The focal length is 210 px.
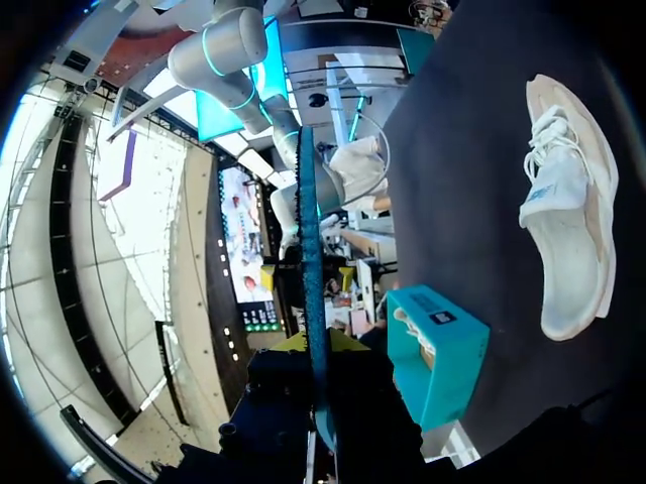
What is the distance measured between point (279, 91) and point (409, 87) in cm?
93.8

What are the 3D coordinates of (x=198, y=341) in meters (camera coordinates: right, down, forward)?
(-3.443, 2.659, 4.883)

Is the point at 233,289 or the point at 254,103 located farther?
the point at 233,289

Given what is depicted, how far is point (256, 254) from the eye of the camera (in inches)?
274.96

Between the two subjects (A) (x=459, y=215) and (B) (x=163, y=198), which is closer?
(A) (x=459, y=215)

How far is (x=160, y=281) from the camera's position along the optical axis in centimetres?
424.6

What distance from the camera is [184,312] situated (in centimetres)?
469.8

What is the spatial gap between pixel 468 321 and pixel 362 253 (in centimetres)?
317.1

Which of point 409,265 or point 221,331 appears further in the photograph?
point 221,331

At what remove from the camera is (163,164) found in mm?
3943

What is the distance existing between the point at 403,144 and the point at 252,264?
6.910m

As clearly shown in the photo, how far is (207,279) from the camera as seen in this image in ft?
18.422

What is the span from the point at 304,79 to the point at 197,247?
4.993 m

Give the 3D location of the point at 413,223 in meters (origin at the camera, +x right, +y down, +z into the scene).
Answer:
(0.330, -0.084, 0.708)

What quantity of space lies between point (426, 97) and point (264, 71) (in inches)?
45.19

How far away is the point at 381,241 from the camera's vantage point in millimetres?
2666

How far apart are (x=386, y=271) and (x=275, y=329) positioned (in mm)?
6271

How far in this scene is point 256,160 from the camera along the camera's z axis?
5.127 m

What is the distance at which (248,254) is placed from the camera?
6922 millimetres

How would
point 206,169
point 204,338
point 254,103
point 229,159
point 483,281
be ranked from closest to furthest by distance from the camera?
point 483,281 → point 254,103 → point 204,338 → point 206,169 → point 229,159

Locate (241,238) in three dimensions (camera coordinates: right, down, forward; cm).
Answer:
(-263.8, -28.7, 681.8)

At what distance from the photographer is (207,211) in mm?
5843

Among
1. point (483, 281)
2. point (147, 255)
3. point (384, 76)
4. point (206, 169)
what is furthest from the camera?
point (206, 169)
